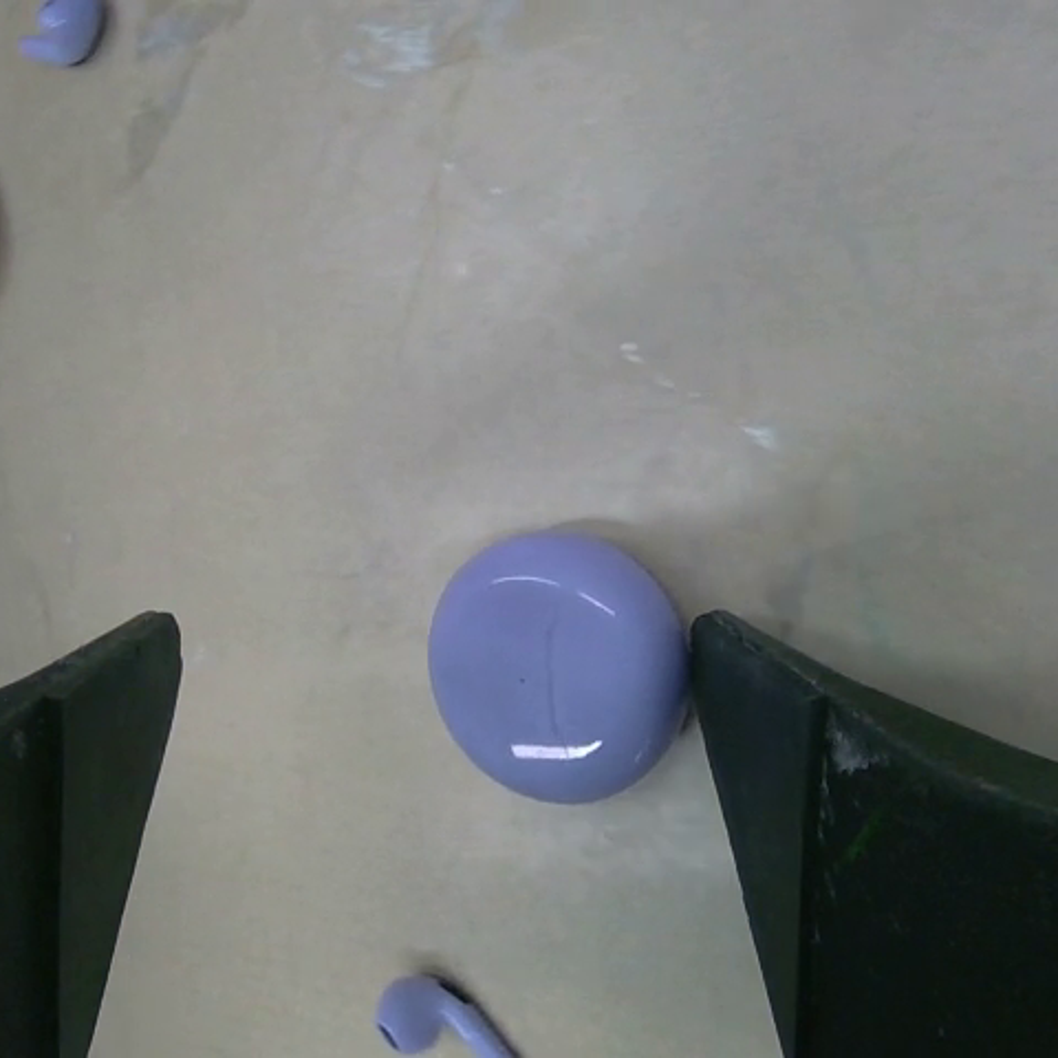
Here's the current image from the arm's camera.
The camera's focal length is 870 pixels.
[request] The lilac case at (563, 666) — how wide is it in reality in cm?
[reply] 4.7 centimetres
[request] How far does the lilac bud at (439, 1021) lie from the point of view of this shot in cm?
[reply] 19.2 centimetres
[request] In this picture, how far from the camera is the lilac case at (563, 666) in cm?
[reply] 14.8 centimetres
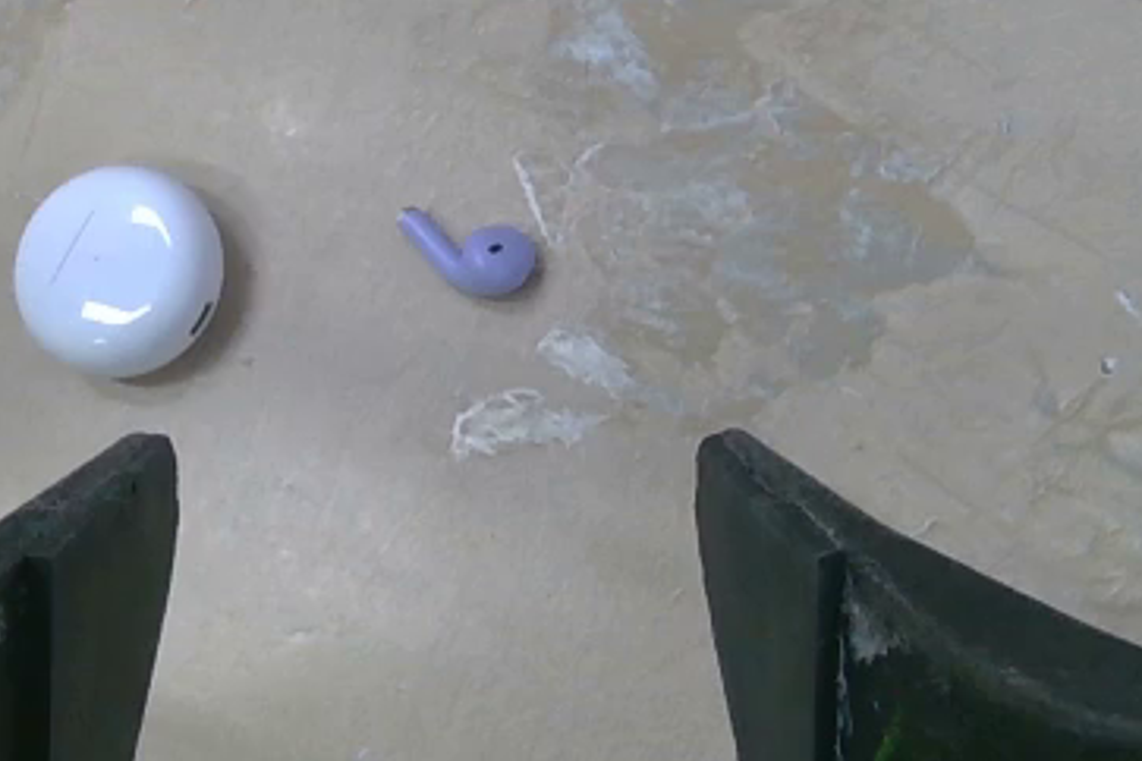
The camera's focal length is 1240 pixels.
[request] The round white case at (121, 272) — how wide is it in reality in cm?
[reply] 4.9 centimetres
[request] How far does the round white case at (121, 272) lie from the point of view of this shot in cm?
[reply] 27.6 centimetres
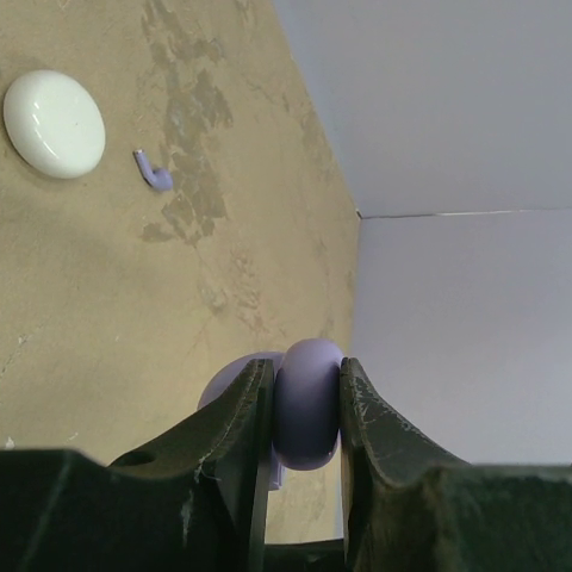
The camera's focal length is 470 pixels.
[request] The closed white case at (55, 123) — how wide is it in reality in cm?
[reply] 4.5 centimetres
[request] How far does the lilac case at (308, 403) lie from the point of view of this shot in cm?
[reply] 13.0 centimetres
